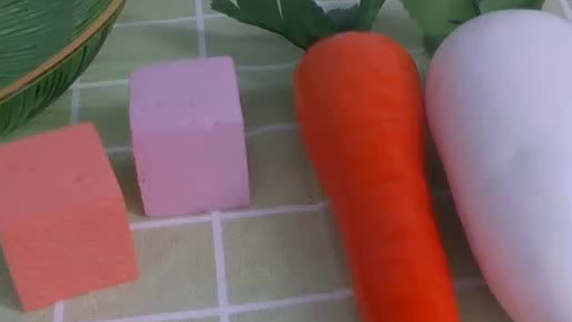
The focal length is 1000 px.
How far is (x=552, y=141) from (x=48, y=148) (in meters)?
0.147

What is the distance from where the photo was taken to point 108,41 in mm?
419

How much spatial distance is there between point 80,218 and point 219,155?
0.178 feet

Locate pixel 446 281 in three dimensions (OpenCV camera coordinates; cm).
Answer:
(4.6, 3.5, 28.8)

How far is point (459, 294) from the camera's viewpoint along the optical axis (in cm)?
31.0

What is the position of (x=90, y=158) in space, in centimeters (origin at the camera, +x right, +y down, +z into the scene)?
(-5.8, -0.1, 29.7)

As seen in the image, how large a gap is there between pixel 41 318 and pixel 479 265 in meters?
0.133

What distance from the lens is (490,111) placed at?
0.299 metres

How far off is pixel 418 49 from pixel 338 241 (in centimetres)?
11.0

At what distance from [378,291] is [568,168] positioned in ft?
0.203

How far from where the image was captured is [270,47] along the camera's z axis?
0.413 meters

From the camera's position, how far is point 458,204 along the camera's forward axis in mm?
303

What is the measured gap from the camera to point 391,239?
11.53 inches

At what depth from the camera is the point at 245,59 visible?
0.407 meters

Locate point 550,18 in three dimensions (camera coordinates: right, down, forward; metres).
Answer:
(0.086, -0.046, 0.332)

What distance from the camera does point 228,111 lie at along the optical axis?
1.028 ft

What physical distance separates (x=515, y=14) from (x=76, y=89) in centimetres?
16.9

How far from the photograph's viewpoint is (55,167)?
0.964 ft
